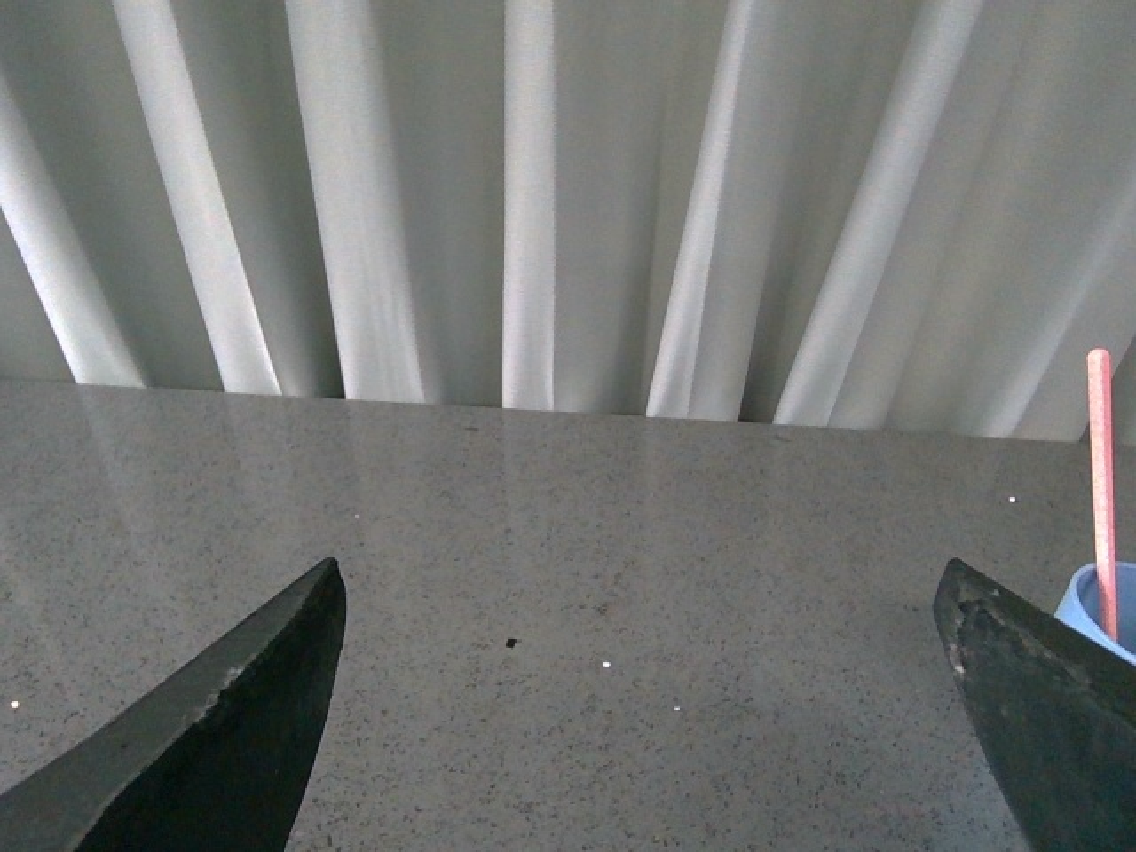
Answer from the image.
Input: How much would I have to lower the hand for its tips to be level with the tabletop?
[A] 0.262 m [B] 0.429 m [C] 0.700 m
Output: A
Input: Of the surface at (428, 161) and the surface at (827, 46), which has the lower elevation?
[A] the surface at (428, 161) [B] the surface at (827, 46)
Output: A
